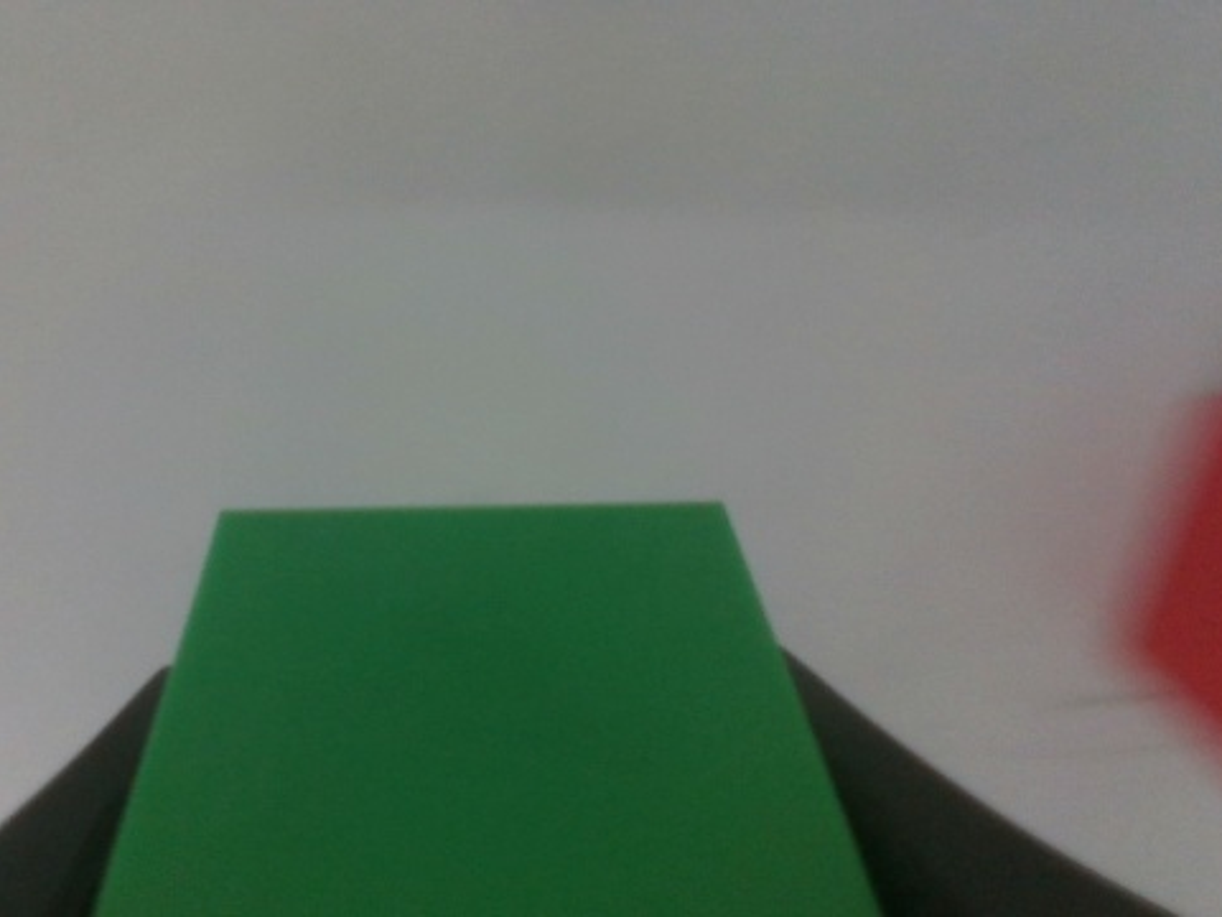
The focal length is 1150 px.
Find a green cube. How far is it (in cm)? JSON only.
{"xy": [497, 722], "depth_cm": 9.4}
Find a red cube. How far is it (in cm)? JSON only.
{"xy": [1202, 599], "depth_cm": 19.2}
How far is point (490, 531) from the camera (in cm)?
11.8
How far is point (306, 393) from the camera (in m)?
0.19
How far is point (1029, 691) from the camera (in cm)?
21.2
